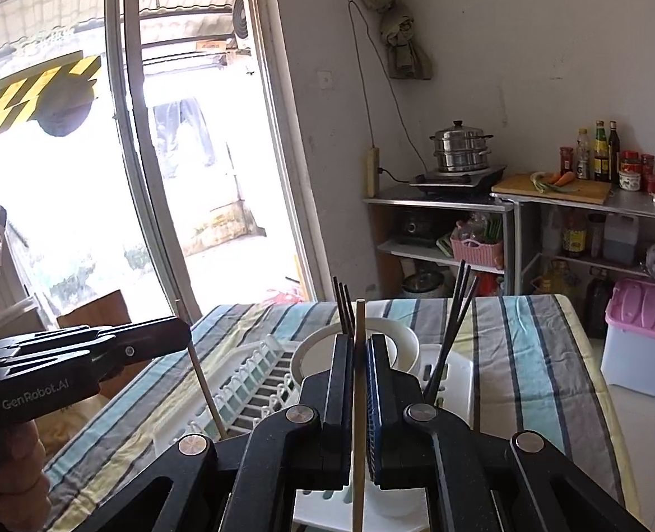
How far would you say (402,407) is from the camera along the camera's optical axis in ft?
0.275

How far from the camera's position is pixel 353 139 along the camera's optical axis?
1.537 meters

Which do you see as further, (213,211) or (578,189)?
(213,211)

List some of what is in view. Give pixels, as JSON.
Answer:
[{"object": "white cup", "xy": [392, 494]}]

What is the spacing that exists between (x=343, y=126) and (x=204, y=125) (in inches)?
73.36

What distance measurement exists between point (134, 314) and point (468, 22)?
202.4 centimetres

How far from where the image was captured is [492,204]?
1146 mm

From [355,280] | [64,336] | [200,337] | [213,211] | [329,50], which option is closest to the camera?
[64,336]

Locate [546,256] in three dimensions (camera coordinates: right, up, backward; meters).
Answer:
(0.986, 0.038, -1.336)

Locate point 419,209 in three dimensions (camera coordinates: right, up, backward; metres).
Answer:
(0.448, 0.274, -1.624)

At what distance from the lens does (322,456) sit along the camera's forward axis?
7.0cm

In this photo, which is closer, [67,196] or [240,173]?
[67,196]

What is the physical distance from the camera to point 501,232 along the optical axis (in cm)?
122.9

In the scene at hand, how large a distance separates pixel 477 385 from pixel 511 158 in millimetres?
1420

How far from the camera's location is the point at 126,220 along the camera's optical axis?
116.4 centimetres

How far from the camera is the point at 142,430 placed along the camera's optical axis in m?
0.427

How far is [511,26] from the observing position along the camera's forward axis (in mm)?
1147

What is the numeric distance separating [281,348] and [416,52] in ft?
5.548
